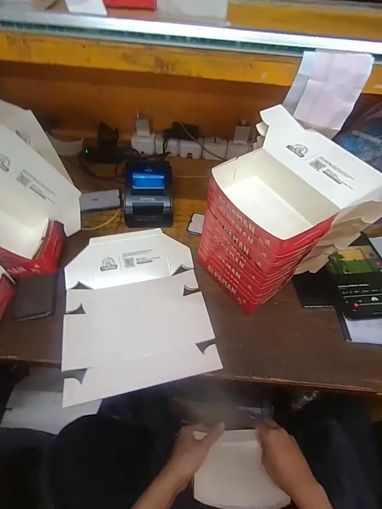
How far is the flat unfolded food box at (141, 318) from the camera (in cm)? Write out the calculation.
Opposite edges: (141, 230), (141, 389)
Physical size ~ 33.9 cm
Apparent size = 389 - 230 = 159 px
Focal length ~ 270 px
Distance from the camera = focal length * physical size / apparent size = 270 * 33.9 / 159 = 57.6 cm
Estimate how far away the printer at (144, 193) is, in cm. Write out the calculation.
Opposite edges: (147, 160), (147, 228)
Physical size ~ 18.4 cm
Apparent size = 228 - 160 = 68 px
Distance from the camera = focal length * physical size / apparent size = 270 * 18.4 / 68 = 73.1 cm
